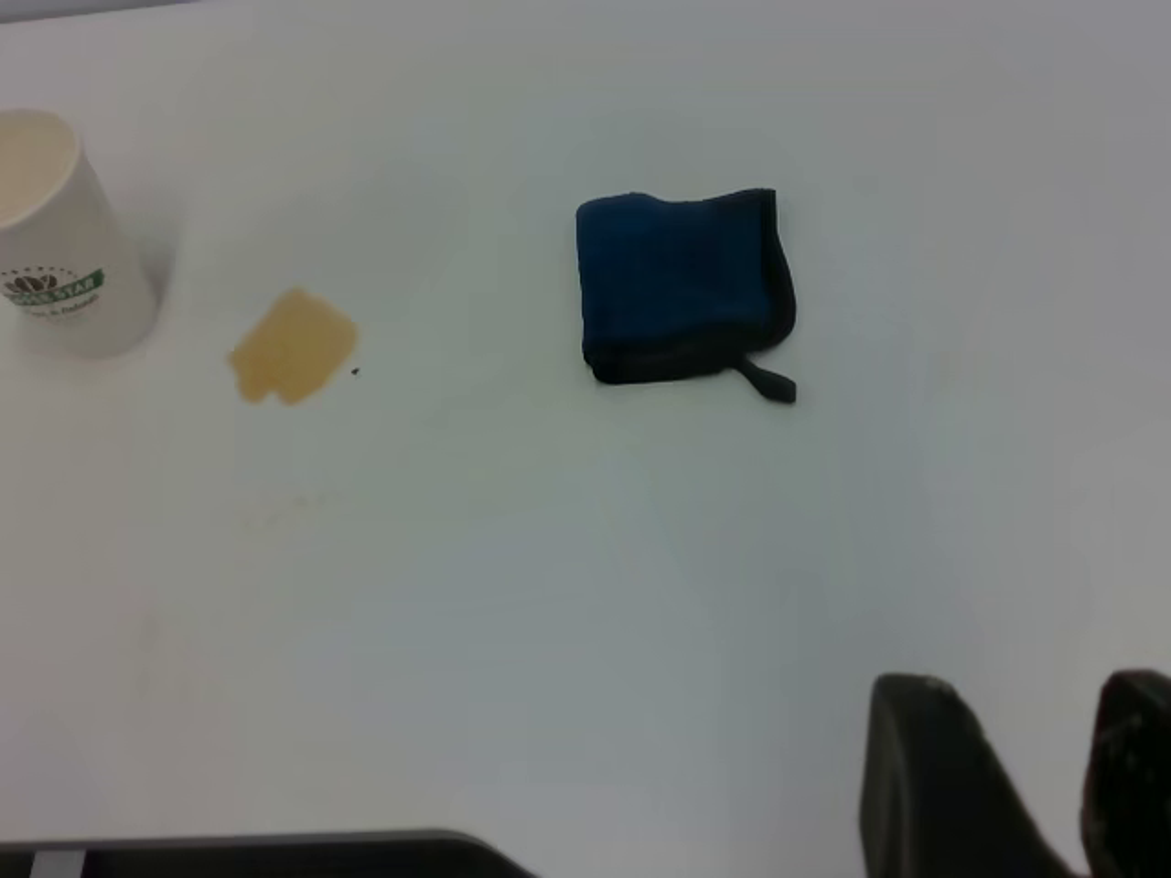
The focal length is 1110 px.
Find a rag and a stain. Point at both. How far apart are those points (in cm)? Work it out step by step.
Rag: at (681, 282), depth ≈ 58.3 cm
Stain: at (295, 350), depth ≈ 60.3 cm
Offset in the image plane ≈ 21.0 cm
Depth offset = 60.3 - 58.3 = 2.0 cm
Total distance = √(offset in the image plane² + depth offset²) = √(21.0² + 2.0²) = 21.1 cm
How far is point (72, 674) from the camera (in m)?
0.518
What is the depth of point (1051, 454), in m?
0.517
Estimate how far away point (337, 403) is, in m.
0.581
